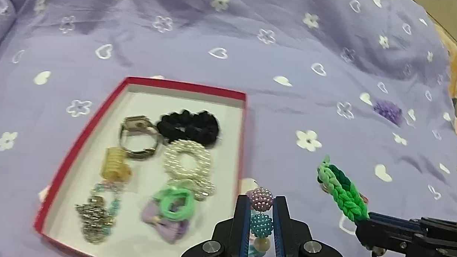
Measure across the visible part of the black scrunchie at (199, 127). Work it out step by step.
Actual size ≈ 8.6 cm
Opposite edges: (156, 123), (219, 130)
Apparent size = √((219 − 156)² + (130 − 123)²) = 63 px
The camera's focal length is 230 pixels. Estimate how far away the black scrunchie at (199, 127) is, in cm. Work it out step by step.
Distance = focal length × actual size ÷ apparent size = 230 × 8.6 ÷ 63 = 31.4 cm
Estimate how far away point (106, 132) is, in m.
0.27
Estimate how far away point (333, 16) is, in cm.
53.2
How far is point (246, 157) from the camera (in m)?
0.30
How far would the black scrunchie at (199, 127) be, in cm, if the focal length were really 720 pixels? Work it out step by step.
Distance = focal length × actual size ÷ apparent size = 720 × 8.6 ÷ 63 = 98.3 cm
